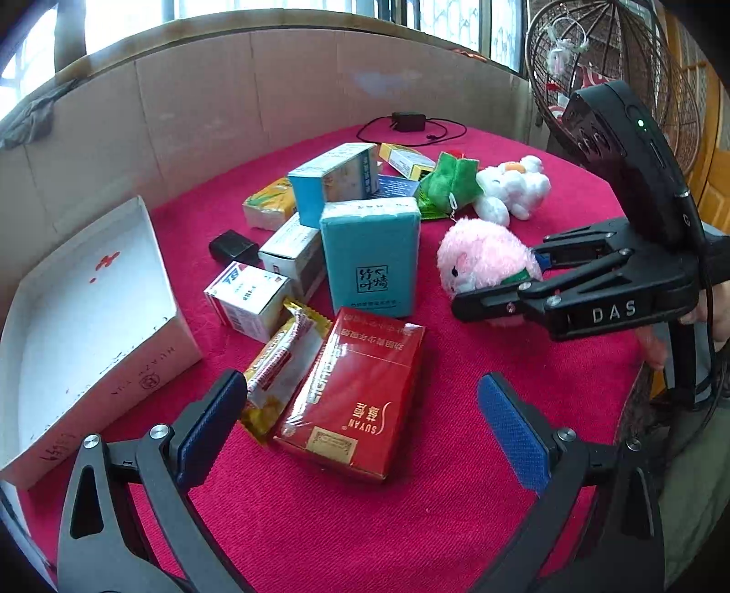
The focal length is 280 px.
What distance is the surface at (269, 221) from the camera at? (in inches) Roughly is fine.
10 inches
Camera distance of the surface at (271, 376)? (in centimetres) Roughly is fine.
13 centimetres
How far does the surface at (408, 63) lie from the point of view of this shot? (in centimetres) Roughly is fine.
57 centimetres
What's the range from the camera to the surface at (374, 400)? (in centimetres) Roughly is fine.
12 centimetres
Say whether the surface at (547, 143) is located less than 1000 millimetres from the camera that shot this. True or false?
false
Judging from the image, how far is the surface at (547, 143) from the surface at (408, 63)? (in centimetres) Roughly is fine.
172 centimetres
